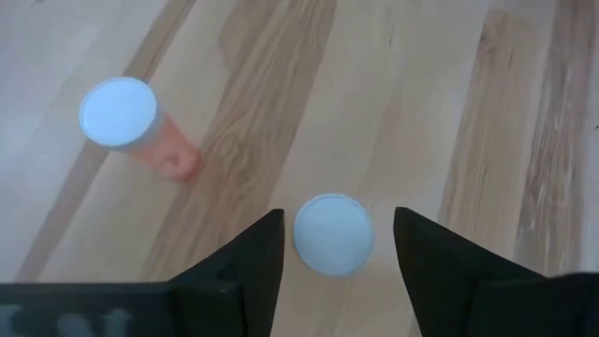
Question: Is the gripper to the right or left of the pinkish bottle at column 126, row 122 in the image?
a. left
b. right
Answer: b

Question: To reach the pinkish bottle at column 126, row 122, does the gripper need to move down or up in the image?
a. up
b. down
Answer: a

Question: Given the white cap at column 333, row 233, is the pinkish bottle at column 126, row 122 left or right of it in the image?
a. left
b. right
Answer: a

